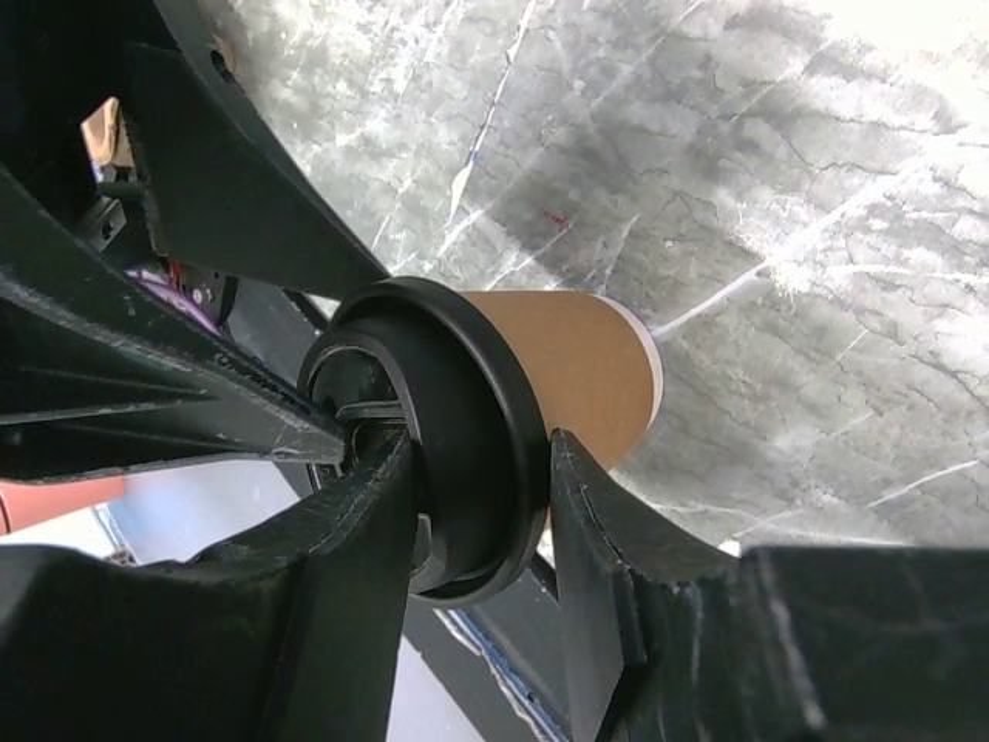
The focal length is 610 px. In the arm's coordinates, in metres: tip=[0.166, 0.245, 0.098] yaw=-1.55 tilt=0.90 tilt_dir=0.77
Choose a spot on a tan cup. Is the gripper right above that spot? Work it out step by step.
Tan cup: at (589, 356)
Going straight down, the gripper lands at: (639, 376)
Error right in the image ≈ 0.002 m
Error up in the image ≈ 0.014 m
Image right, in the arm's axes = (cos(yaw), sin(yaw)) = (cos(-1.55), sin(-1.55)) = (0.021, -1.000)
Image up, in the arm's axes = (-sin(yaw), cos(yaw)) = (1.000, 0.021)
Move = error right × image right + error up × image up = 0.002 × (0.021, -1.000) + 0.014 × (1.000, 0.021) = (0.014, -0.002) m
Target = tip + move = (0.166, 0.245) + (0.014, -0.002) = (0.180, 0.243) m
Distance to move = √(0.014² + (-0.002)²) = 0.014 m
Lined up (within 0.02 m)? 0.014 < 0.02, so yes
